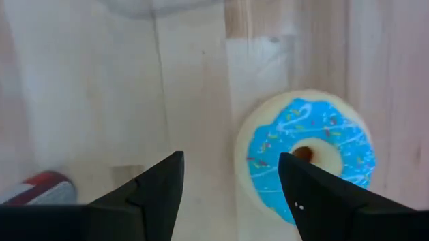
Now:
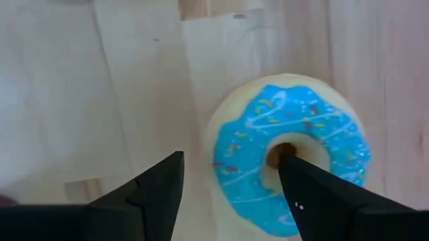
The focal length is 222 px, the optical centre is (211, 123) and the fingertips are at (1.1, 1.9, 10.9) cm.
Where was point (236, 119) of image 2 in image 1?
[269, 123]
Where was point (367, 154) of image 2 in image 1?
[373, 161]
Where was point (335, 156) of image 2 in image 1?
[347, 160]
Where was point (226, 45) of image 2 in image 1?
[261, 62]
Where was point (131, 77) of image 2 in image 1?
[180, 83]
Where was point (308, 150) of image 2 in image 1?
[325, 153]
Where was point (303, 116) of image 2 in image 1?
[324, 125]
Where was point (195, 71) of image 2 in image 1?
[233, 82]
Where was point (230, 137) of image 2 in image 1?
[264, 138]
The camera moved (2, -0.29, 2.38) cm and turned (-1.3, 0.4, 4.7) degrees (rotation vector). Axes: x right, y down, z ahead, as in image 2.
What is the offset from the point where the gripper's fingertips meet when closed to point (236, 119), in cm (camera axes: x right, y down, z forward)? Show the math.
Same point in image 1: (269, 123)
Lens distortion: small
Without the rotation = (269, 123) rotated by (1.3, -0.4, -4.7) degrees = (267, 113)
Disparity in x = 267 - 236 = 31 px
Pixels from centre = 267 - 211 = 56 px
Depth = (focal length * move right - pixels from centre * move ahead) / disparity = (222 * 2 - 56 * 2.38) / 31 = (444 - 133.28) / 31 = 310.72 / 31 = 10.0 cm
Right of the camera = (x - centre x) * depth / focal length = (236 - 211) * 10.0 / 222 = 1.1 cm
Down from the camera = (y - centre y) * depth / focal length = (119 - 123) * 10.0 / 222 = -0.2 cm
From the fingertips = (right, down, depth) - fingertips = (1.1, -0.2, 10.0) - (1.1, 1.9, 10.9) = (0.0, -2.1, -0.9) cm
Between the fingers? no
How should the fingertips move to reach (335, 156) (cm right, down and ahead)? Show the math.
Same point in image 1: (347, 160)
Lens distortion: small
Without the rotation = (347, 160) rotated by (1.3, -0.4, -4.7) degrees = (347, 144)
Disparity in x = 347 - 335 = 12 px
Pixels from centre = 347 - 211 = 136 px
Depth = (focal length * move right - pixels from centre * move ahead) / disparity = (222 * 2 - 136 * 2.38) / 12 = (444 - 323.68) / 12 = 120.32 / 12 = 10.0 cm
Right of the camera = (x - centre x) * depth / focal length = (335 - 211) * 10.0 / 222 = 5.6 cm
Down from the camera = (y - centre y) * depth / focal length = (156 - 123) * 10.0 / 222 = 1.5 cm
From the fingertips = (right, down, depth) - fingertips = (5.6, 1.5, 10.0) - (1.1, 1.9, 10.9) = (4.5, -0.4, -0.9) cm
Between the fingers? maybe
